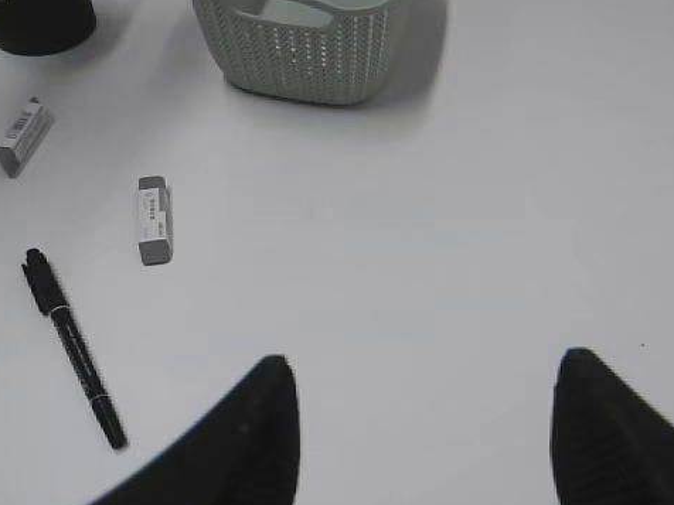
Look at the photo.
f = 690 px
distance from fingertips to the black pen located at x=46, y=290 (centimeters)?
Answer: 33.5 centimeters.
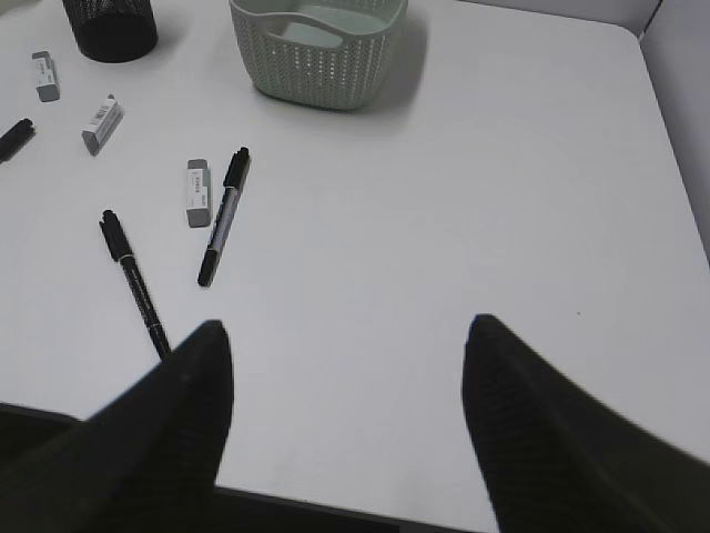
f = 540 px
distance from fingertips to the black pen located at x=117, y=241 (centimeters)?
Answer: 32.5 centimeters.
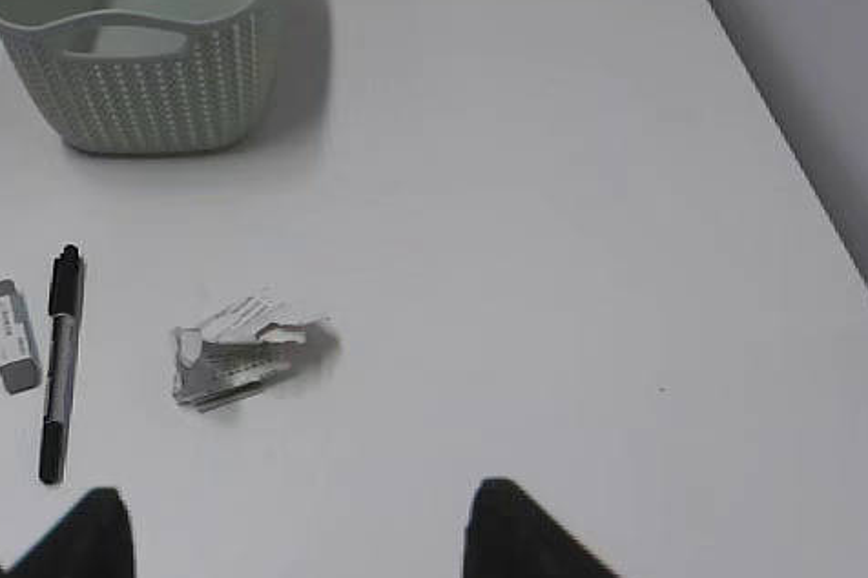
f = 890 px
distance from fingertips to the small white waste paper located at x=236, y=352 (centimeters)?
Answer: 29.1 centimeters.
